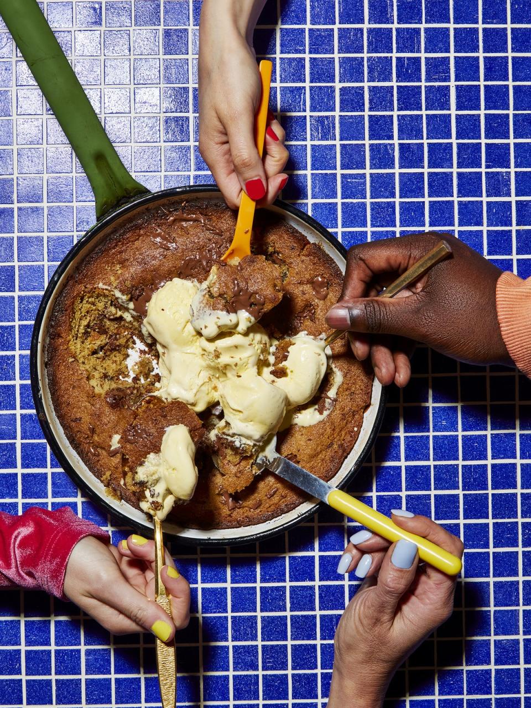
The span of the golden brown cookie crust from edge to edge is 0.245 m.
The straight-line distance between the yellow handled knife @ x=359, y=513 and the gold spoon @ x=406, y=279 is 0.169 m.
